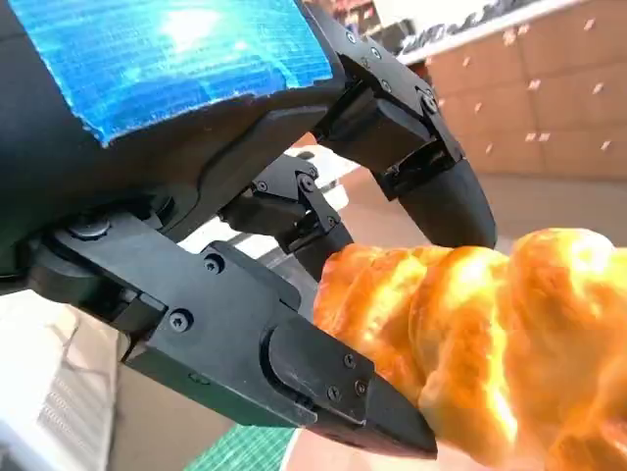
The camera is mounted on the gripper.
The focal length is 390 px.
I need the actual distance from the point at [76, 104] to the point at [61, 399], not the on-screen one. I need it in m. A rough figure will do. Leave out the unit. 1.6
I need to know: is the point at [76, 104] nearer the camera than the point at [162, 443] is? (Y/N) Y.
how far away is the point at [144, 421] from the camera in this shot
I need it in m. A rough figure will do. Leave out the unit. 1.4
Of the point at [153, 442] and the point at [422, 52], which lies nearer to the camera? point at [153, 442]
Find the distance between the point at [61, 399] and the camera. I need it in m. A rough figure will do. Leave out the unit. 1.3
How far apart, point to point, are the point at [153, 442] and the point at [422, 52]? I need it in m. A rough figure will do. Leave out the unit. 2.1
Estimate the true distance between the point at [144, 421] and the point at [388, 30]. I need it in m. A rough figure will do. Leave out the unit. 2.4
distance camera the point at [388, 30]
I need it in m. A rough figure will do. Leave out the unit. 2.3
